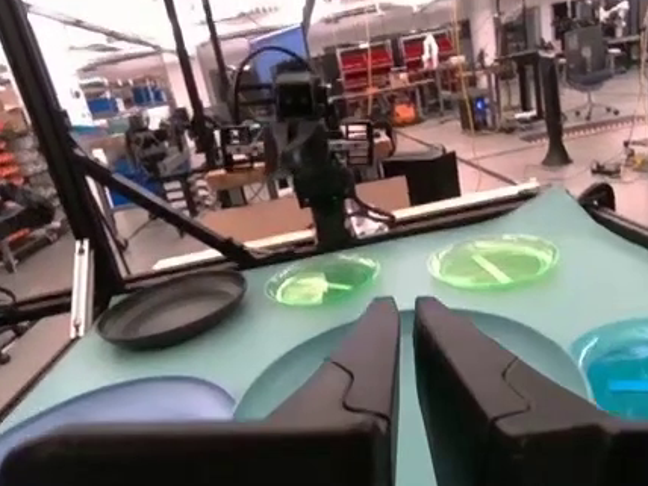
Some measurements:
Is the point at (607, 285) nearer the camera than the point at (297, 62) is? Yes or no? yes
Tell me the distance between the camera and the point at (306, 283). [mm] 672
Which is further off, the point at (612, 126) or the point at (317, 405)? point at (612, 126)
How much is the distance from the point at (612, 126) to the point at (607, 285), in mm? 4998
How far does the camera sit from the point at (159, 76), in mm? 3936
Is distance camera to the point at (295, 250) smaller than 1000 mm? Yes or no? yes
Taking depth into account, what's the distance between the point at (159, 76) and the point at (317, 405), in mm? 4286
